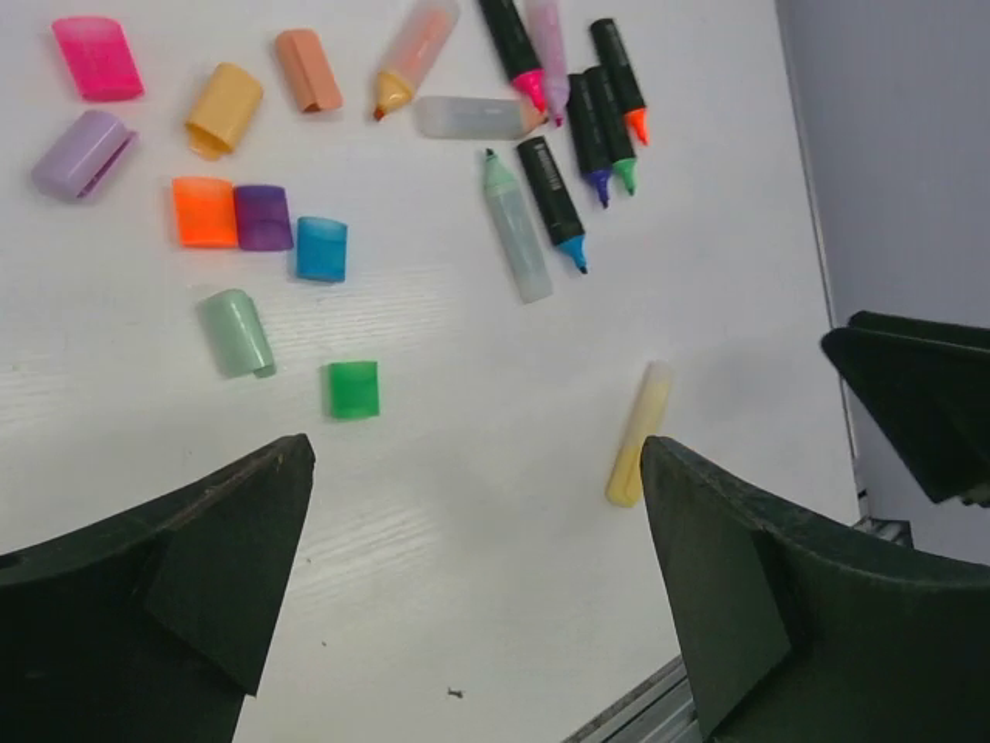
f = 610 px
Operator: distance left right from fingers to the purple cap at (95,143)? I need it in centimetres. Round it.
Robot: 17 centimetres to the left.
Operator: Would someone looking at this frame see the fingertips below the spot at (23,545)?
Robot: No.
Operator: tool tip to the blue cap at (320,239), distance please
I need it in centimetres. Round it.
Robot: 21 centimetres.
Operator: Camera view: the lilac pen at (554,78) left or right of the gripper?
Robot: Right.
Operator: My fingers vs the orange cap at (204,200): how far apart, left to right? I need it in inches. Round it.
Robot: 5 inches to the left.
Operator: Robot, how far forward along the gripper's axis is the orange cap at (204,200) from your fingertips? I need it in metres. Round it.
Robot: 0.16 metres.
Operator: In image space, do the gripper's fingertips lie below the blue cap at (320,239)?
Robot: Yes.
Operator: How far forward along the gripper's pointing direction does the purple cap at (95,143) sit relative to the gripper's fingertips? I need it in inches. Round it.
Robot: 6 inches.
